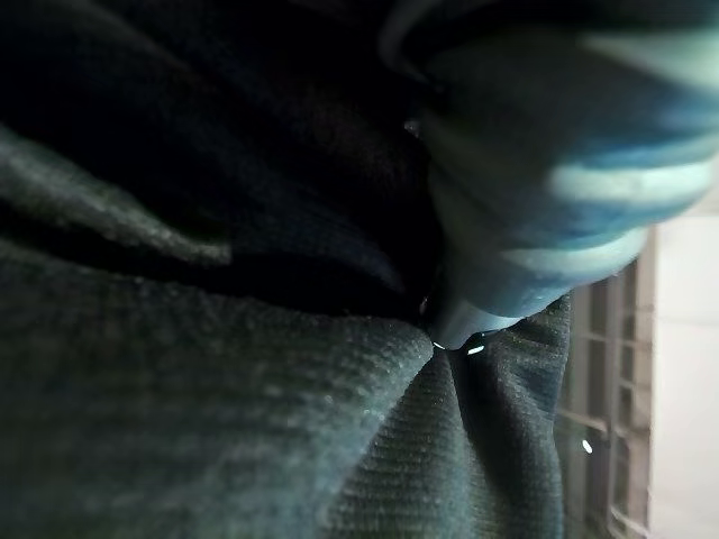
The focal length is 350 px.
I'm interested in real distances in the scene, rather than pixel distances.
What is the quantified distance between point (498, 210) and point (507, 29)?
2.8 cm

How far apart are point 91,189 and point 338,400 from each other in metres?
0.06

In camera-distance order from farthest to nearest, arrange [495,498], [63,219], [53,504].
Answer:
[495,498], [63,219], [53,504]

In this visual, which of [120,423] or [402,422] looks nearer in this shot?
[120,423]

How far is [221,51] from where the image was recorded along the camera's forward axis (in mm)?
69

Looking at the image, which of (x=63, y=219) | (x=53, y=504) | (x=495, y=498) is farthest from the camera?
(x=495, y=498)

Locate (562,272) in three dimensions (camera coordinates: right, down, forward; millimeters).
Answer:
(36, -3, 65)

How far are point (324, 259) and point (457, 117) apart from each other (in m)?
0.04

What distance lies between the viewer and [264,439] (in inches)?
2.04

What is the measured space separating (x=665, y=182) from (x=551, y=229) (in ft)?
0.05

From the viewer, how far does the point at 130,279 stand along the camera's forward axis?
69mm

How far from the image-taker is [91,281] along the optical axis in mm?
64

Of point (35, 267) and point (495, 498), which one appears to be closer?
point (35, 267)

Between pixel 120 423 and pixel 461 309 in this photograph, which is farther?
pixel 461 309

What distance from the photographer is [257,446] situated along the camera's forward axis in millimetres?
51

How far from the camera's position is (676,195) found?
5.4 cm

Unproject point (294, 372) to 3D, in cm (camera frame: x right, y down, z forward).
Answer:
(-1.3, 1.4, 6.0)

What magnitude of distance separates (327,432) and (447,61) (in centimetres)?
6.8

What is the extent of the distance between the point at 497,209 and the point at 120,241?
0.237ft

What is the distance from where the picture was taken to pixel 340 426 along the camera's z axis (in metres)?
0.06

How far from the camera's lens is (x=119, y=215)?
0.07 meters

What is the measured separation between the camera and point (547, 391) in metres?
0.11

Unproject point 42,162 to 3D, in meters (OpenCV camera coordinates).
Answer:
(-0.058, -0.023, 0.062)
